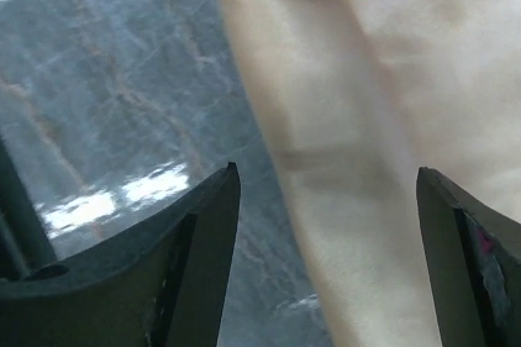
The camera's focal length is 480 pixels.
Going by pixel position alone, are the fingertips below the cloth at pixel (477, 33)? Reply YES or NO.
YES
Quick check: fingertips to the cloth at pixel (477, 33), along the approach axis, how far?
6.6 centimetres
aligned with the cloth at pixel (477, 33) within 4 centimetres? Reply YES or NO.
NO
